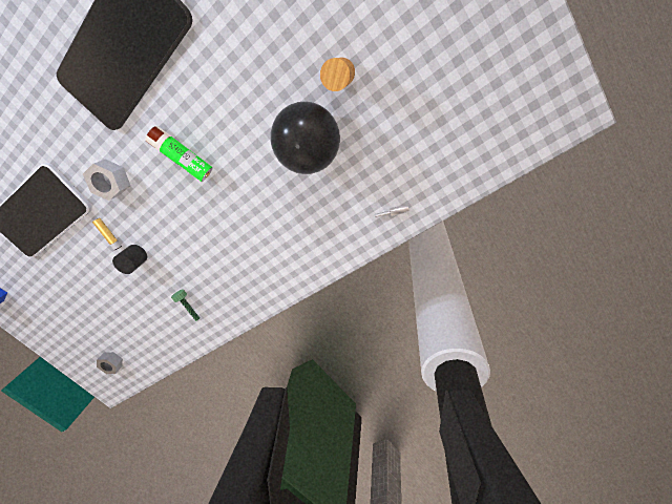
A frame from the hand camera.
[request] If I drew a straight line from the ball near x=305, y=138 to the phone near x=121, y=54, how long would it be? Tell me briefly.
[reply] My estimate is 21.2 centimeters.
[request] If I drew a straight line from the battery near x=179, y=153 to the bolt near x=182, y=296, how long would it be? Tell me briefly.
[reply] My estimate is 20.1 centimeters.
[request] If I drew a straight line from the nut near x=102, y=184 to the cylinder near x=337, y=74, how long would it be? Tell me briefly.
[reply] My estimate is 31.6 centimeters.
